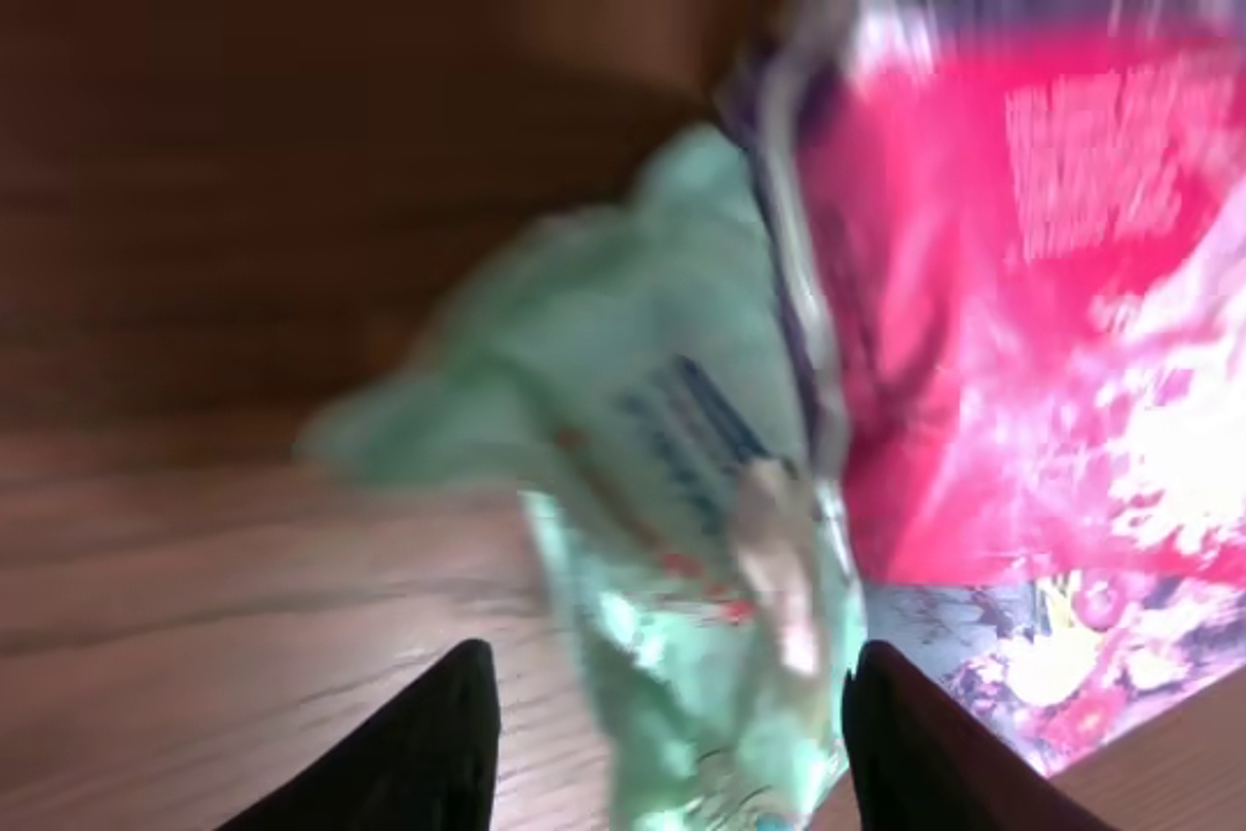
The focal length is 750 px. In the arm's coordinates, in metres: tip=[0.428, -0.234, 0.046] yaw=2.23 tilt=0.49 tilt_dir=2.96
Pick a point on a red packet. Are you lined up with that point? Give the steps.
Red packet: pixel (1081, 303)
Going straight down, the gripper lands at: (592, 591)
Offset right in the picture ≈ 0.052 m
Offset up in the picture ≈ 0.048 m
Picture right, in the arm's axes = (cos(yaw), sin(yaw)) = (cos(2.23), sin(2.23)) = (-0.612, 0.790)
Picture up, in the arm's axes = (-sin(yaw), cos(yaw)) = (-0.790, -0.612)
Move = offset right × picture right + offset up × picture up = 0.052 × (-0.612, 0.790) + 0.048 × (-0.790, -0.612) = (-0.070, 0.012) m
Goal = tip + move = (0.428, -0.234) + (-0.070, 0.012) = (0.358, -0.222) m
Distance to move = √((-0.070)² + 0.012²) = 0.071 m
Lined up (within 0.02 m)? 0.071 ≥ 0.02, so no
